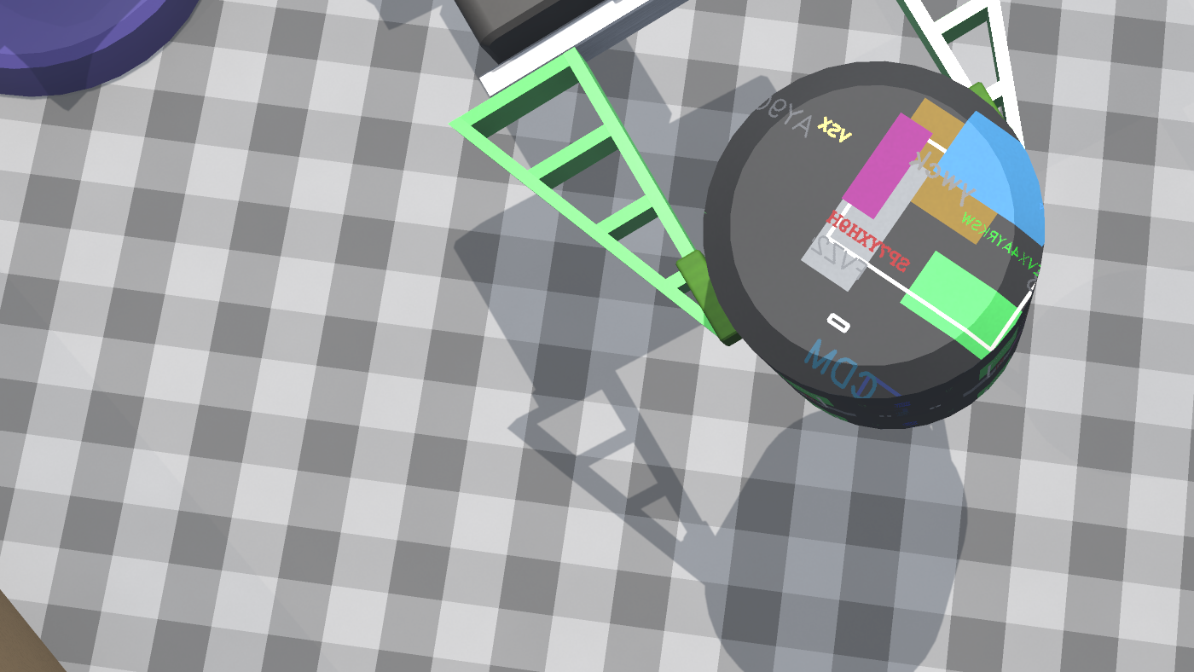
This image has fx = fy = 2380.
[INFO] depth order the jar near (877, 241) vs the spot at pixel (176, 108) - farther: the spot at pixel (176, 108)
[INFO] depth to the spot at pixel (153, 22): 894 millimetres
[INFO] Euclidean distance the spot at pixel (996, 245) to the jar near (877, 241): 23 millimetres
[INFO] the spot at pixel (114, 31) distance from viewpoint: 884 millimetres
